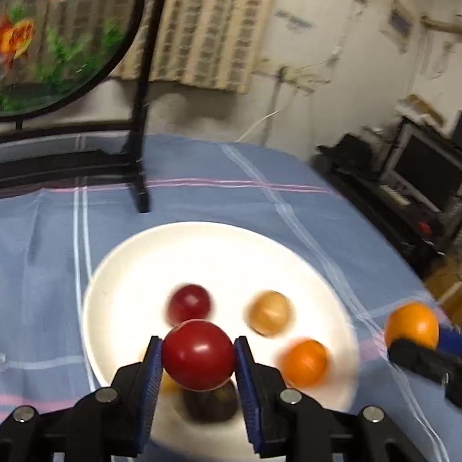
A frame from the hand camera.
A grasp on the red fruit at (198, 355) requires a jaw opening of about 30 millimetres.
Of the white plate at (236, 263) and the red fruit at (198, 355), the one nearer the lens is the red fruit.
